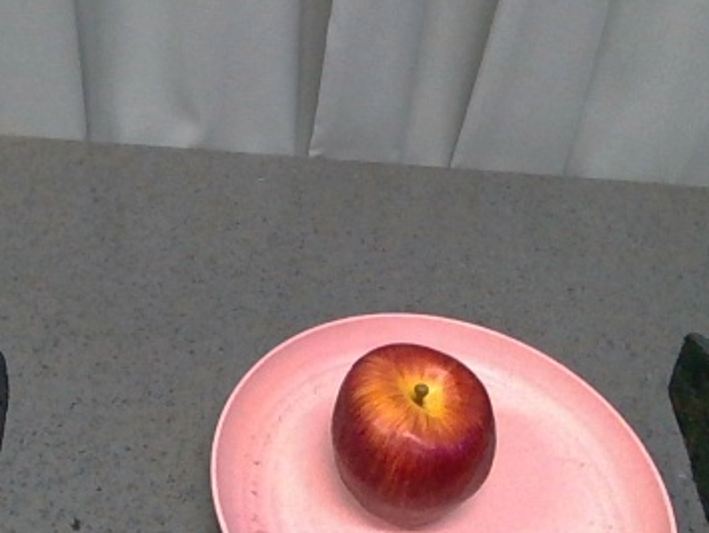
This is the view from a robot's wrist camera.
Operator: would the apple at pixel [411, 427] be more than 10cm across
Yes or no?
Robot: No
